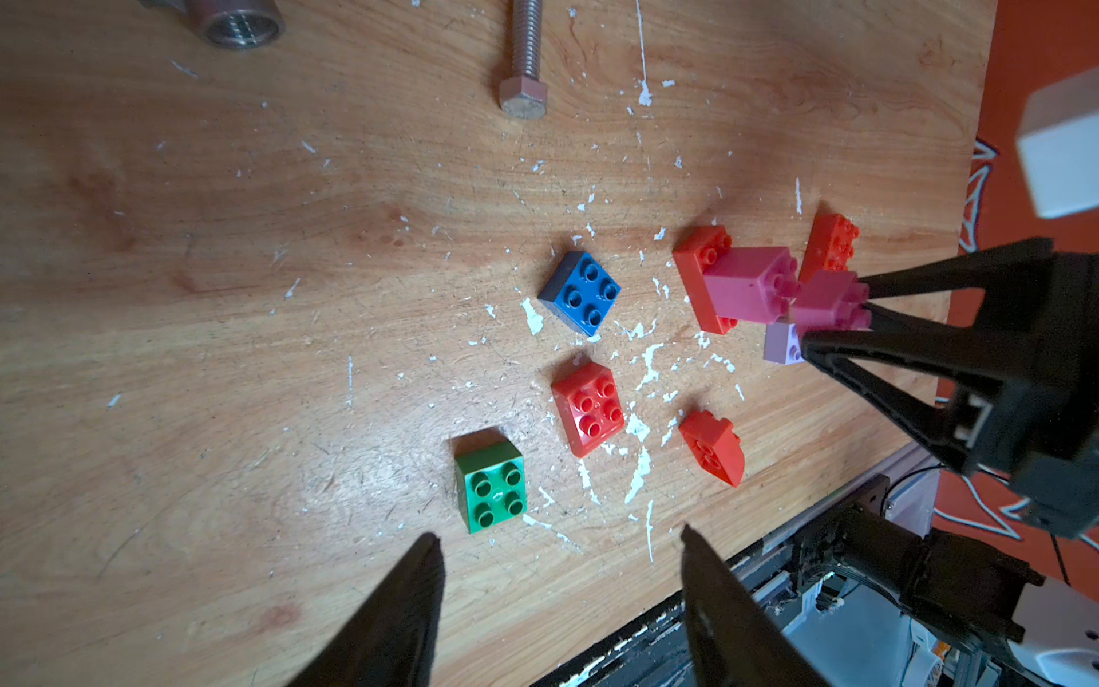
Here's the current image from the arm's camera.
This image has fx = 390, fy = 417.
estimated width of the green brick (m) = 0.034
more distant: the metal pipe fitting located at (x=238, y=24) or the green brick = green brick
